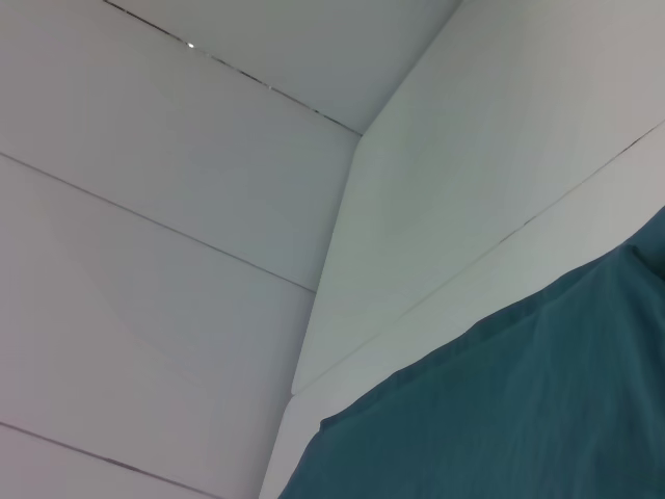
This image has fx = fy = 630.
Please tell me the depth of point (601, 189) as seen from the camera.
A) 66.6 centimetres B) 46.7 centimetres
B
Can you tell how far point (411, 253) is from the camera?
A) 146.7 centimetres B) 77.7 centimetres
B
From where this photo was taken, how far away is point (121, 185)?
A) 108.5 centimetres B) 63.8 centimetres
A
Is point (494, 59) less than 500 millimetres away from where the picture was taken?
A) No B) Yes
A
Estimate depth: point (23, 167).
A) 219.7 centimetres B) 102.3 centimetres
B
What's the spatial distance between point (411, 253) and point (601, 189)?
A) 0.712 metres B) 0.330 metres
B
